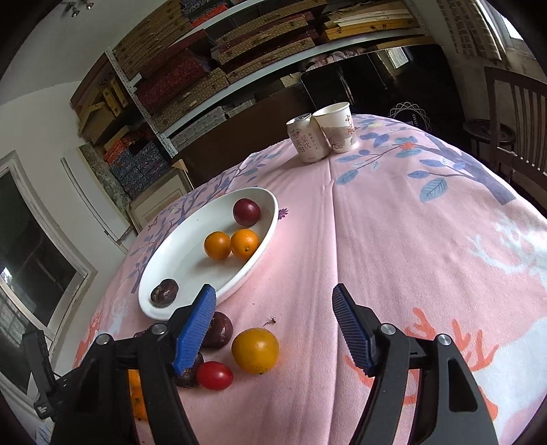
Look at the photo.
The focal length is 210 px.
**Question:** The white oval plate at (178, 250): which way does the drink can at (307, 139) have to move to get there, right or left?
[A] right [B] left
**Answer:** [B] left

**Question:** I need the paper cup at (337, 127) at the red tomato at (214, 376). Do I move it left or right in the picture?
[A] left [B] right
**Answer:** [A] left

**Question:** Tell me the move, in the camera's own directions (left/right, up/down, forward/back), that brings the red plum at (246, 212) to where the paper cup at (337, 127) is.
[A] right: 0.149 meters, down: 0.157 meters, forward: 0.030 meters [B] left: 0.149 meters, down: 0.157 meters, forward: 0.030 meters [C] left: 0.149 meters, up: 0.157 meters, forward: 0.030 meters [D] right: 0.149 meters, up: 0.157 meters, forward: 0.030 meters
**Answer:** [D] right: 0.149 meters, up: 0.157 meters, forward: 0.030 meters

